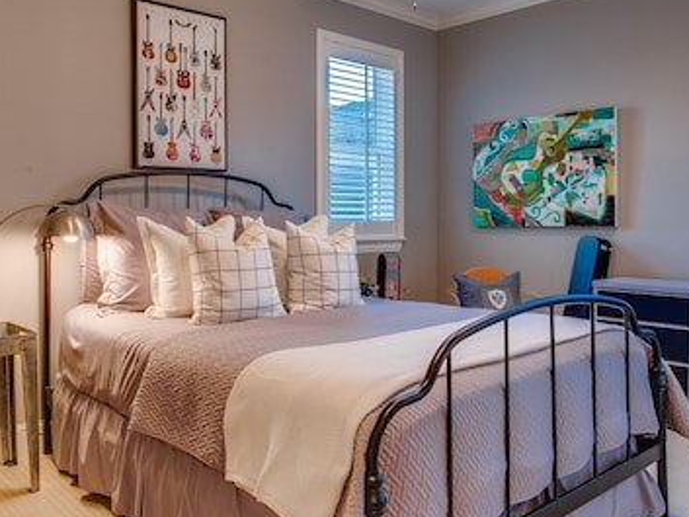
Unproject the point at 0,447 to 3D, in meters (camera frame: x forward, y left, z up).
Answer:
(2.81, 1.59, -0.88)

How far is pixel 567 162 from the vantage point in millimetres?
4543

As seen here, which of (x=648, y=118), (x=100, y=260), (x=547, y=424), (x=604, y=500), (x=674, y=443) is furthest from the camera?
(x=648, y=118)

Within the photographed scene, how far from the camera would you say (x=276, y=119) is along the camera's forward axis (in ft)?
13.1

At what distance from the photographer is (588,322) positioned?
2.56m

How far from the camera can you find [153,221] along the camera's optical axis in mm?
2889

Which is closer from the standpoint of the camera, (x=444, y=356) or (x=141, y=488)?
(x=444, y=356)

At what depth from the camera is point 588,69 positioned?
14.7ft

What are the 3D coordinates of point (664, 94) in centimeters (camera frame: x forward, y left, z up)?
(420, -191, 100)

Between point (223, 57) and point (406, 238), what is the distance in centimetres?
208

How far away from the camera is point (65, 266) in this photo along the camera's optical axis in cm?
301

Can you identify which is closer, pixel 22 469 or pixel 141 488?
pixel 141 488

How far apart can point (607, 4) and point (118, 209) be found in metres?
3.42

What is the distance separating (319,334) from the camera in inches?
89.6

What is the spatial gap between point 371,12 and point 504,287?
2134mm

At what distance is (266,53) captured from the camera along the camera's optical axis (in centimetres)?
390

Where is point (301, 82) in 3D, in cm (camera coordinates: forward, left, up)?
(412, 29, 114)

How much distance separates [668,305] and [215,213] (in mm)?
2526

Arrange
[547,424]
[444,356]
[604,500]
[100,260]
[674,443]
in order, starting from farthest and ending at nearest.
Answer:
[674,443], [100,260], [604,500], [547,424], [444,356]

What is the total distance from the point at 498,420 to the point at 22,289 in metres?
2.22

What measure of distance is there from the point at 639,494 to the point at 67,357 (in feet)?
7.58

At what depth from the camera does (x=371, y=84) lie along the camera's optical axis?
184 inches

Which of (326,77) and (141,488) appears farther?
(326,77)
